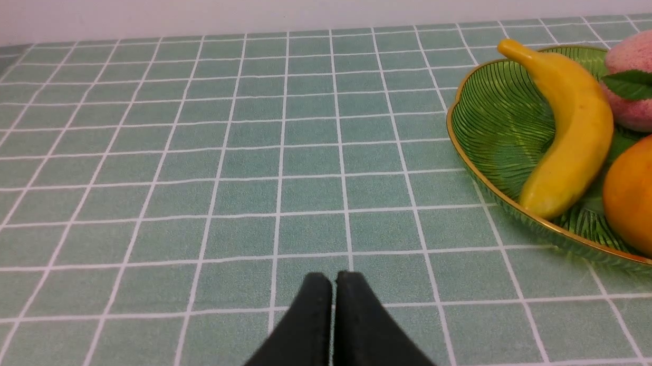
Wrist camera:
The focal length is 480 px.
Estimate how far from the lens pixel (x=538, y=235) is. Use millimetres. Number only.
275
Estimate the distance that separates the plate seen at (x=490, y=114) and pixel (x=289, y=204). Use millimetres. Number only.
176
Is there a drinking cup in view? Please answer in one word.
No
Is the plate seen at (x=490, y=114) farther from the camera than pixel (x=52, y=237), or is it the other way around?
plate seen at (x=490, y=114)
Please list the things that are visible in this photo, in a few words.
Green bowl, yellow fruit, orange fruit, pink fruit, checked tablecloth, dark gripper
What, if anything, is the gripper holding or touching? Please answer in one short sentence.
The gripper does not appear to be holding anything.
